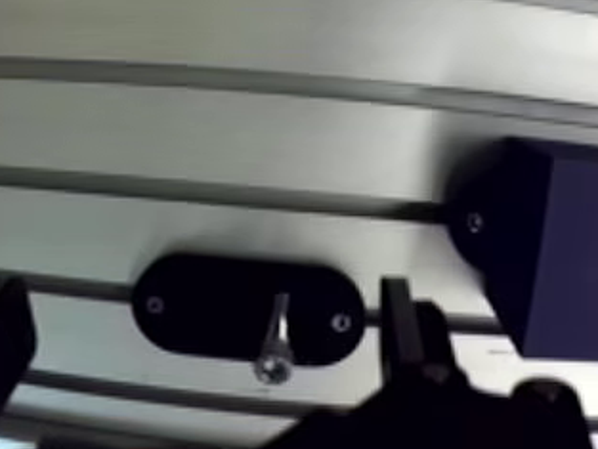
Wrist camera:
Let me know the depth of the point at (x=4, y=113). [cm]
Its depth is about 31.3 centimetres.

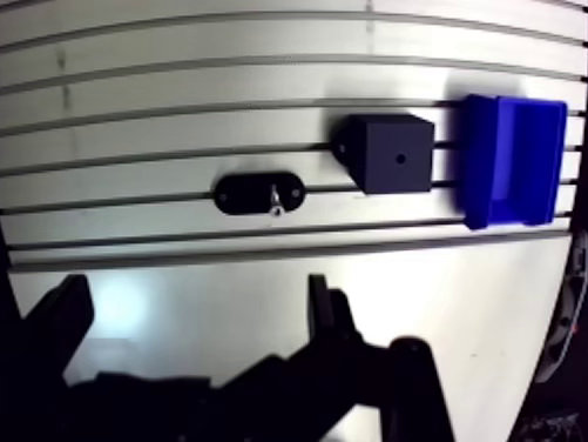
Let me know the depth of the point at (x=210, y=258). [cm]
Its depth is about 53.3 centimetres.

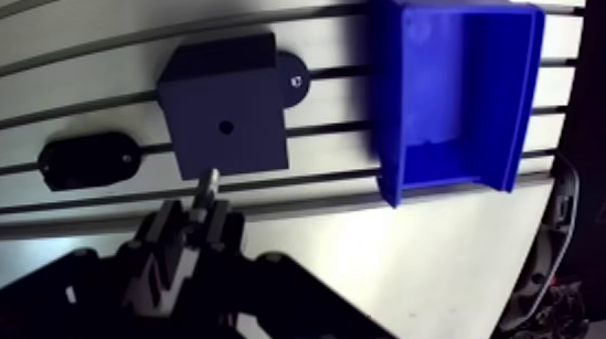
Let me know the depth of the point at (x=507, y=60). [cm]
Its depth is about 27.9 centimetres.

